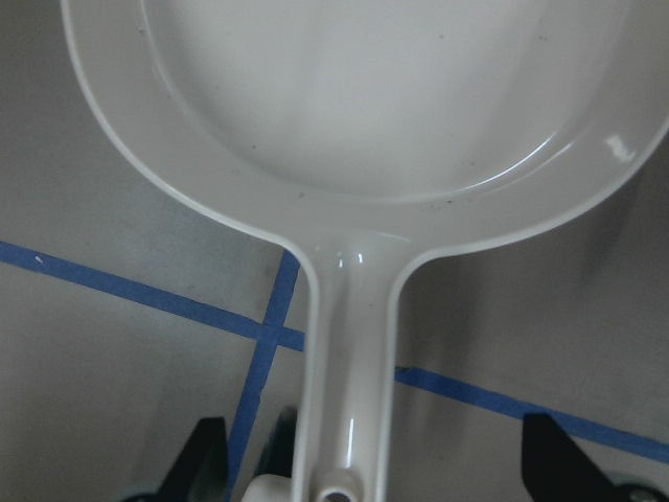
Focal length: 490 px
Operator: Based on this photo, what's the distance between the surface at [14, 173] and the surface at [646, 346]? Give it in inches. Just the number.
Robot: 12.1
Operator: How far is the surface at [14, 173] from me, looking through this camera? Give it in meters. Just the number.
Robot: 0.227
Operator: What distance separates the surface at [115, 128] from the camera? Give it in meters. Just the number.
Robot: 0.165
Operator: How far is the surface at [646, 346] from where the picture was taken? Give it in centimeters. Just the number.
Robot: 22.7
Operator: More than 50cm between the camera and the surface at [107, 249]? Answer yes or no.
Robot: no
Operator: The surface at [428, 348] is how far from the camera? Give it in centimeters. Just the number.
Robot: 23.2
